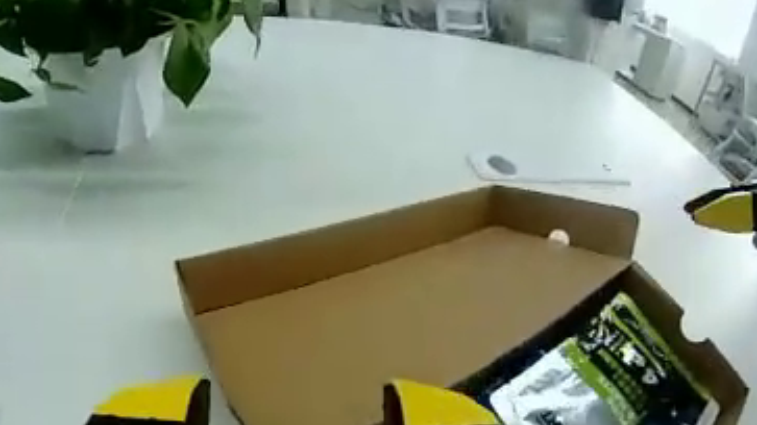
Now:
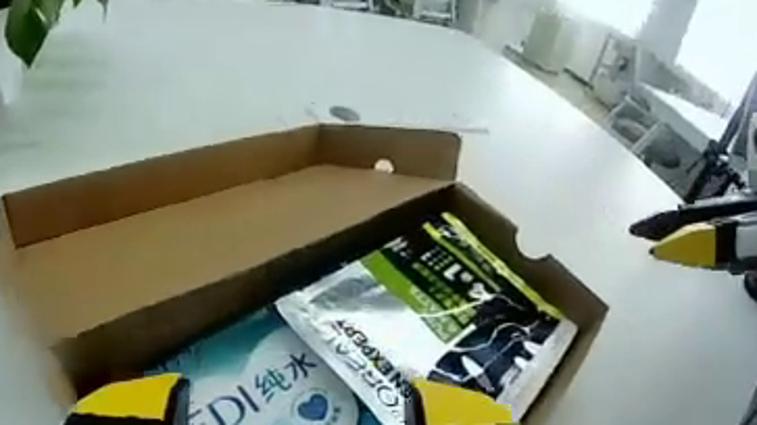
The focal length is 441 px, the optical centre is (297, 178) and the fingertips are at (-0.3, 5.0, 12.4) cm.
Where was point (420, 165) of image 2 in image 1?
[597, 241]
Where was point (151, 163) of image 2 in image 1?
[341, 229]
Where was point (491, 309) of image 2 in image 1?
[658, 393]
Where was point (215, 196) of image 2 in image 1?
[398, 262]
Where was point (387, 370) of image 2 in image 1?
out of view
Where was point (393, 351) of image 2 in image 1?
out of view
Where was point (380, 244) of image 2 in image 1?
[572, 331]
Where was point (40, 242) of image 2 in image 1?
[219, 309]
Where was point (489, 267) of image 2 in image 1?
[657, 351]
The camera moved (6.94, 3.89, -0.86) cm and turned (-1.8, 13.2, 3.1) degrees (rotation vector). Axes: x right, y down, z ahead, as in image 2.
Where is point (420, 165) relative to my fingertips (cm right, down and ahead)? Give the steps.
Match in image 1: (597, 241)
Lens distortion: too large to triangulate
Depth by eye ≈ 34.6 cm
Right of the camera ≈ 9.9 cm
Down from the camera ≈ -1.0 cm
Offset = (right, down, depth) - fingertips = (9.9, -1.0, 34.6) - (-0.3, 5.0, 12.4) = (10.2, -6.0, 22.2) cm
Between the fingers? no
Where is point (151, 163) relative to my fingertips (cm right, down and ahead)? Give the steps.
Match in image 1: (341, 229)
Lens distortion: too large to triangulate
Depth by eye ≈ 32.7 cm
Right of the camera ≈ -11.3 cm
Down from the camera ≈ -1.2 cm
Offset = (right, down, depth) - fingertips = (-11.3, -1.2, 32.7) - (-0.3, 5.0, 12.4) = (-11.0, -6.2, 20.3) cm
Between the fingers? no
